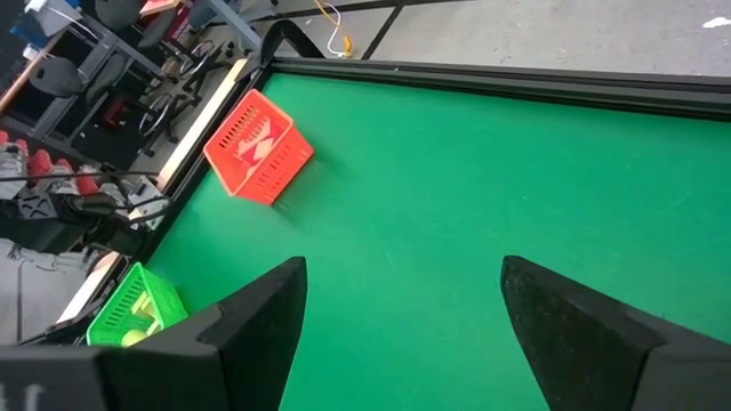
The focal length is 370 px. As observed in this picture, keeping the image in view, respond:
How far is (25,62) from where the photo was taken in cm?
272.6

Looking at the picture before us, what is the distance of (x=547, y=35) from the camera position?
4.202ft

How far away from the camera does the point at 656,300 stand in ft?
0.676

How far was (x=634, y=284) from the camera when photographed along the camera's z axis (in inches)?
8.46

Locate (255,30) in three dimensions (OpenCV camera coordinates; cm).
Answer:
(-86.3, -137.5, 284.1)

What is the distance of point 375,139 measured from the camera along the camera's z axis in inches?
15.93

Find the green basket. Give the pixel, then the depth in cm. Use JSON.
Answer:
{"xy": [139, 305], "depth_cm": 46.6}

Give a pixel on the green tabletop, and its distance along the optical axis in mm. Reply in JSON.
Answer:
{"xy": [458, 182], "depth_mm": 318}

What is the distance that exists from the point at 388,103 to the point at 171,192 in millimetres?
403

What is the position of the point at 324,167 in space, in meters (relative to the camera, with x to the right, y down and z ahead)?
(-0.048, -0.046, 0.432)

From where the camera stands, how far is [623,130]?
0.846ft

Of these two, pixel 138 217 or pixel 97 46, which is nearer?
pixel 138 217

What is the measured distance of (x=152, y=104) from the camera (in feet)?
10.474

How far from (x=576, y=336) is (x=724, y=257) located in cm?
19.7

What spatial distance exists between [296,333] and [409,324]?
8.14 inches

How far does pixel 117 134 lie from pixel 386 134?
3.431 meters

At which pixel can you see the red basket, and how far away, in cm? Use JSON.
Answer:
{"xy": [257, 145], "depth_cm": 47.7}

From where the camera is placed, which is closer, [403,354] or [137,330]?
[403,354]

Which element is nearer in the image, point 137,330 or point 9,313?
point 137,330

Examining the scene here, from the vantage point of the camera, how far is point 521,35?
1350 millimetres
